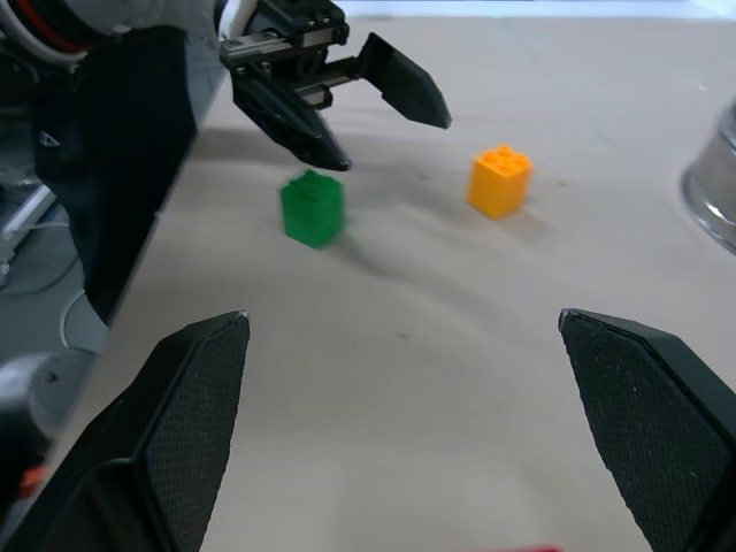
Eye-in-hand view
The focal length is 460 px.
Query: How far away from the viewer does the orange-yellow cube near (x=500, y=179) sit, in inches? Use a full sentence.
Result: Along the camera's viewing axis, the orange-yellow cube near (x=500, y=179) is 12.0 inches out.
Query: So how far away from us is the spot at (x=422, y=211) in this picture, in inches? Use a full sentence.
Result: The camera sees the spot at (x=422, y=211) at a depth of 13.0 inches.
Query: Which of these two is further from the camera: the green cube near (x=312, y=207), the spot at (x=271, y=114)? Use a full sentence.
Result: In this photo, of the green cube near (x=312, y=207) and the spot at (x=271, y=114), the more distant one is the green cube near (x=312, y=207).
